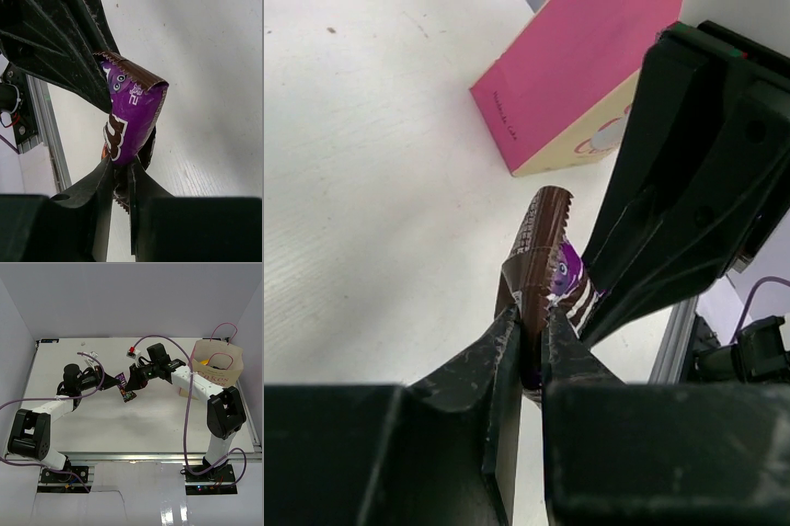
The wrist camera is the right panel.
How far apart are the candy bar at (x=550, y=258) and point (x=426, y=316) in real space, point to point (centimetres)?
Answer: ~22.3 cm
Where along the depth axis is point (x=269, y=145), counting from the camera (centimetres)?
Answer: ~30.3 cm
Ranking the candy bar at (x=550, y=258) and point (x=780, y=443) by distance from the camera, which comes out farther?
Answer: the candy bar at (x=550, y=258)
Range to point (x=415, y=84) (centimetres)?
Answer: ~42.4 cm
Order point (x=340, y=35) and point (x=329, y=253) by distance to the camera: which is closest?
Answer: point (x=329, y=253)
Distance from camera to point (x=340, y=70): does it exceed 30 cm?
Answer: yep
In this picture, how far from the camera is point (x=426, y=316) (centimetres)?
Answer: ~33.6 cm
